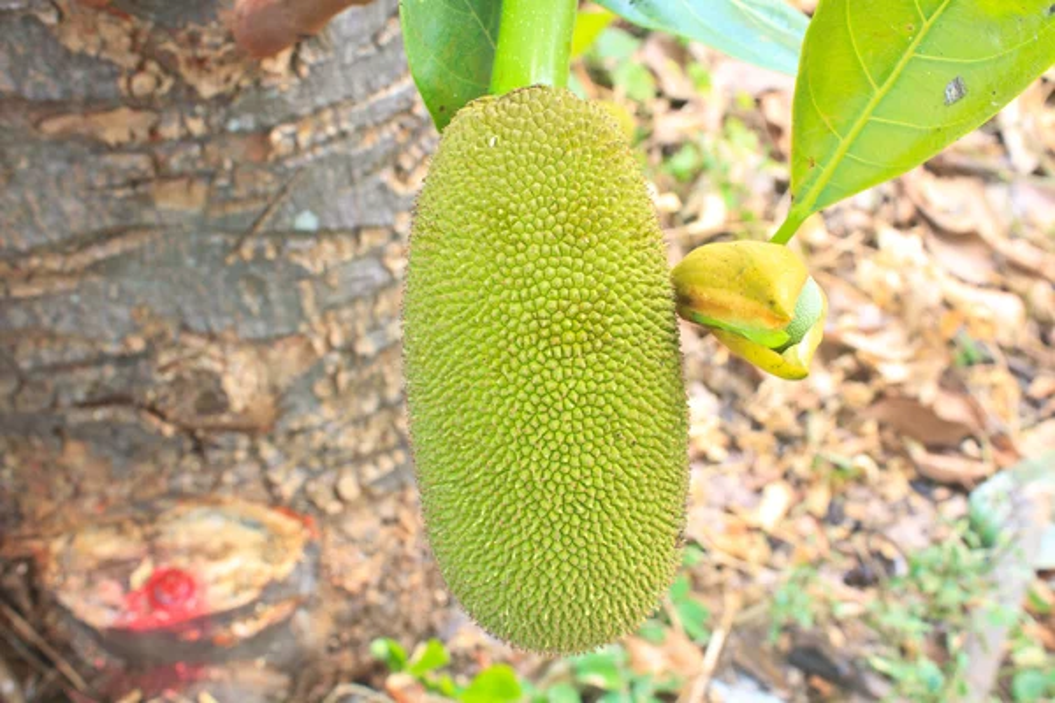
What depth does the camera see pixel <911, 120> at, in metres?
0.590 m
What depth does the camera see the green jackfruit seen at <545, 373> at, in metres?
0.573 m
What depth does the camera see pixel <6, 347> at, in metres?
0.815 m
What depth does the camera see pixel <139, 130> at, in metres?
0.758 m
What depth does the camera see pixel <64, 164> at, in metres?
0.761 m
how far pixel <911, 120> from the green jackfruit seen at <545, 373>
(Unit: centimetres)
17.8 cm
